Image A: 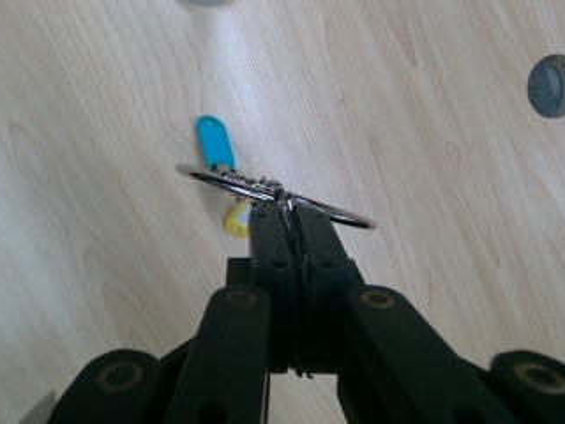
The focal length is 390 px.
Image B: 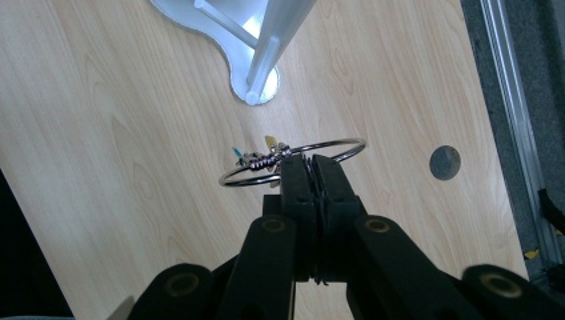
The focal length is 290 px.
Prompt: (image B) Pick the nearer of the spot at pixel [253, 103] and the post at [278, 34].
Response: the post at [278, 34]

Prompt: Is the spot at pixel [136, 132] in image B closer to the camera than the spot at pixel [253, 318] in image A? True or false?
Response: false

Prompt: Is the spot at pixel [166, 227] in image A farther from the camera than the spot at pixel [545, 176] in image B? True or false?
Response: false

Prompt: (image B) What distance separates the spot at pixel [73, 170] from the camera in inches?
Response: ~12.7 inches

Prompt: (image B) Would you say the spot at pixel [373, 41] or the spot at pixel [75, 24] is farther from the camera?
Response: the spot at pixel [373, 41]

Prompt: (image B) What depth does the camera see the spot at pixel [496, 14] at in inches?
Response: ~42.0 inches

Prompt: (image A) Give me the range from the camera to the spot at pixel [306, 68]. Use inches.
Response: ~10.9 inches

